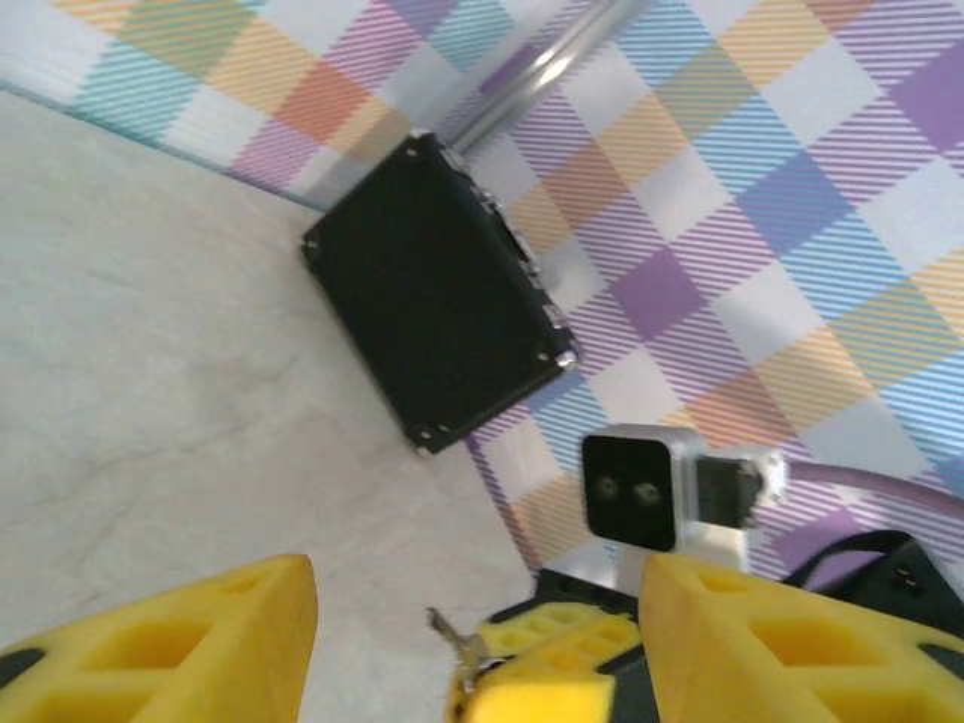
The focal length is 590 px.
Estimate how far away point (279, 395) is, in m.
0.54
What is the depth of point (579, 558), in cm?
75.3
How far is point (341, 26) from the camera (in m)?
0.60
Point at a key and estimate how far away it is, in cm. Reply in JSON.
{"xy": [470, 648], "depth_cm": 16.9}
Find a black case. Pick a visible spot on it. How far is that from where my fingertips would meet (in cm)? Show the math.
Where the fingertips would meet: at (478, 587), depth ≈ 9.3 cm
Black case: at (427, 274), depth ≈ 62.1 cm
Ahead = object depth - fingertip depth = 62.1 - 9.3 = 52.8 cm
Right of the fingertips ≈ -4.9 cm
Down from the fingertips ≈ -12.8 cm
Straight-line distance = sqrt(ahead^2 + right^2 + down^2) = sqrt(52.8^2 + (-4.9)^2 + (-12.8)^2) = 54.5 cm
